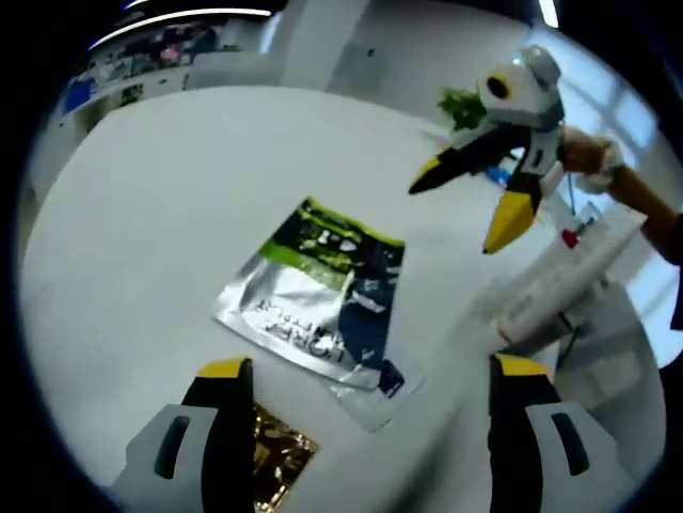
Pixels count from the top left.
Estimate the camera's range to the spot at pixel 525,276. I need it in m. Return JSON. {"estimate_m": 0.180}
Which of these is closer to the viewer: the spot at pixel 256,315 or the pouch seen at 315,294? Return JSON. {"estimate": "spot at pixel 256,315"}
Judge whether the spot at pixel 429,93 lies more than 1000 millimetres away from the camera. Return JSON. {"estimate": true}
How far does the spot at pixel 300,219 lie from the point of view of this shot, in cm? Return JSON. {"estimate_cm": 20.7}
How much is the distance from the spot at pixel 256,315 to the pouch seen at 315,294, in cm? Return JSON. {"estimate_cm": 4.7}
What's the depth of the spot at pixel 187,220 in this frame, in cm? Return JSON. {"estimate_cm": 15.6}
